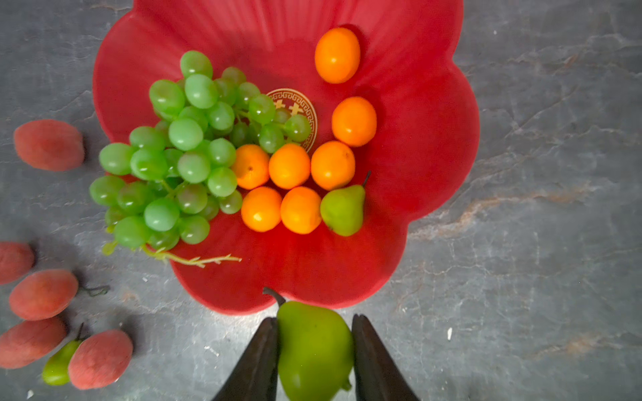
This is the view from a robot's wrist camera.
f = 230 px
distance camera pixel x=283, y=138
Measure in meters. Digits only.
0.168
For the log: distance between the red flower-shaped fruit bowl at x=416, y=139 and pixel x=277, y=126 (meters)? Digits only.
0.096
How far does the red flower-shaped fruit bowl at x=416, y=139 lie from the point of view of this shot (meters)? Digits only.
0.142
Is pixel x=277, y=126 nearer the camera than pixel x=65, y=365, or is it the reverse?
pixel x=277, y=126
